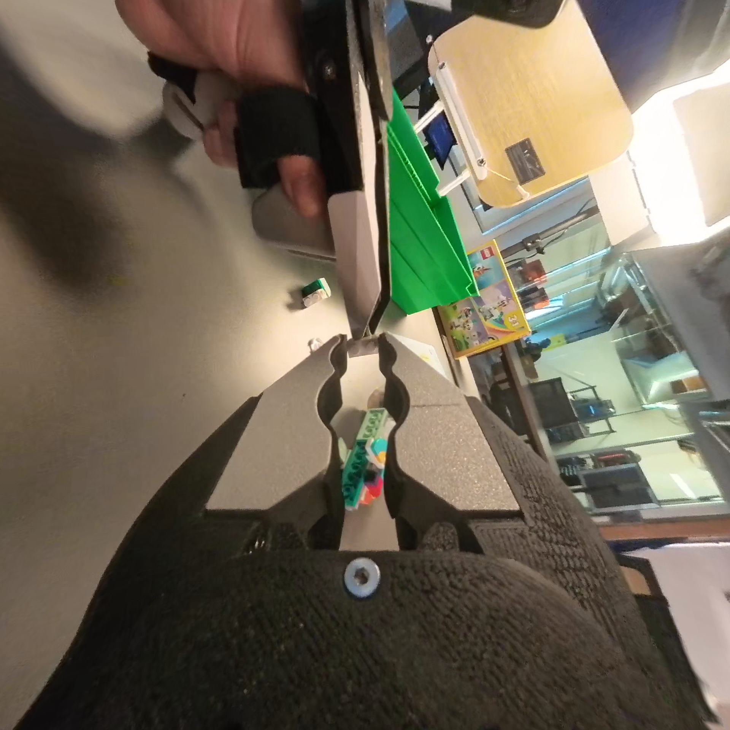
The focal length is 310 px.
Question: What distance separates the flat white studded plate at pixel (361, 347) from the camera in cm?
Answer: Approximately 14.9 centimetres

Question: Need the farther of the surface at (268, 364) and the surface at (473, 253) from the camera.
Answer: The surface at (473, 253)

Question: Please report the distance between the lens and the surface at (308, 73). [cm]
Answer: Approximately 11.1 centimetres

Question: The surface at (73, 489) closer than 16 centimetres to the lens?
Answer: Yes

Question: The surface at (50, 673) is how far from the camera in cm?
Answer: Approximately 8.7 centimetres

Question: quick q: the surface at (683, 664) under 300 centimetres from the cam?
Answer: Yes

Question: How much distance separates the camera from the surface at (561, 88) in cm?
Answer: Approximately 49.5 centimetres

